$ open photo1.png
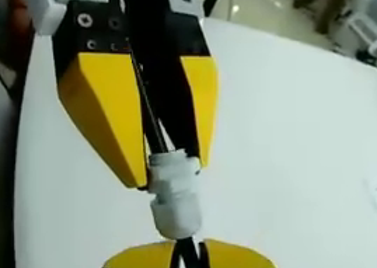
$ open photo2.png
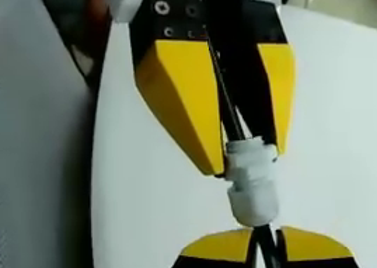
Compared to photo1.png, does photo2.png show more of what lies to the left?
yes

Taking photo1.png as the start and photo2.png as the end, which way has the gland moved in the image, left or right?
right

